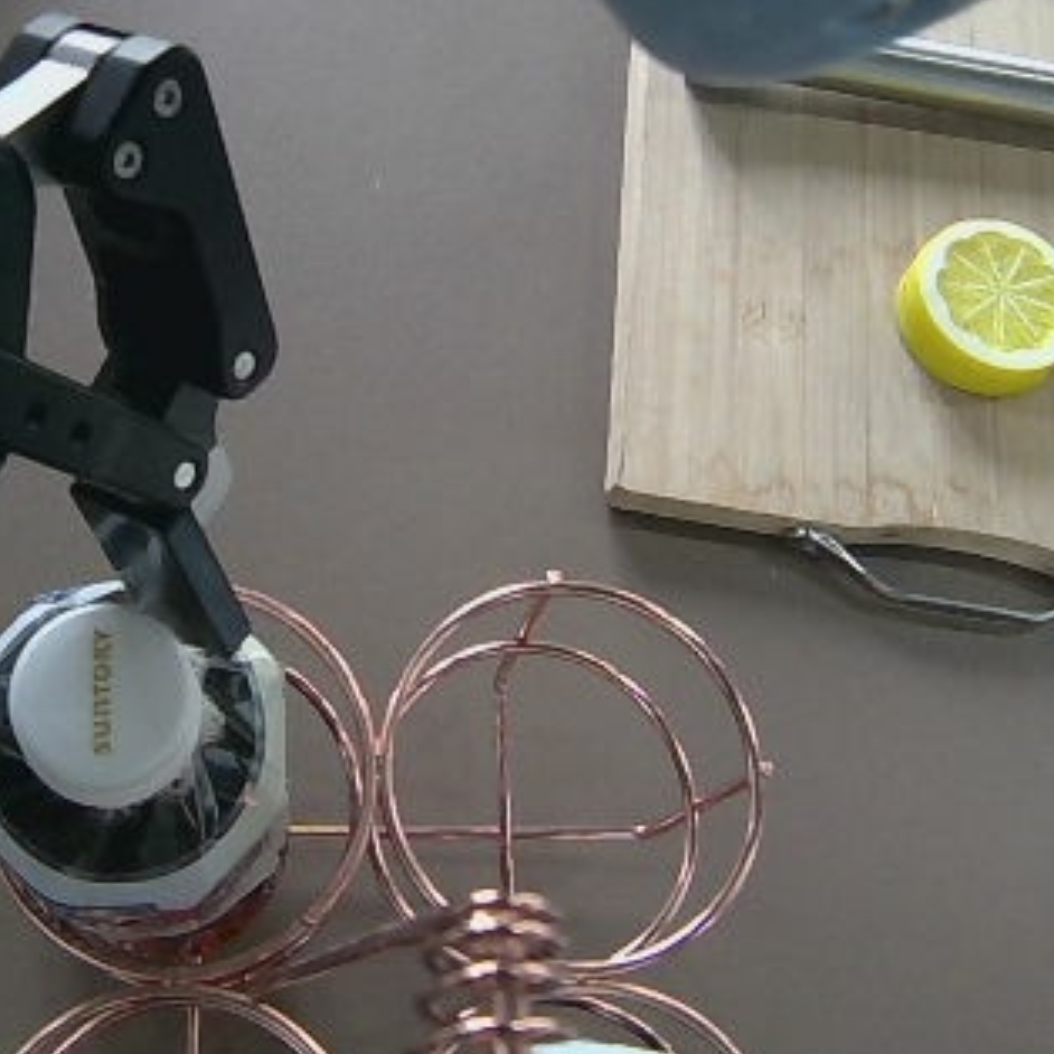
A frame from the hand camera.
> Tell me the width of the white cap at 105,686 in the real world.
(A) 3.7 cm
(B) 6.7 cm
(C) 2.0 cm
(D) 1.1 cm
(A) 3.7 cm
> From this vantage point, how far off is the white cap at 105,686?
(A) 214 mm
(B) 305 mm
(B) 305 mm
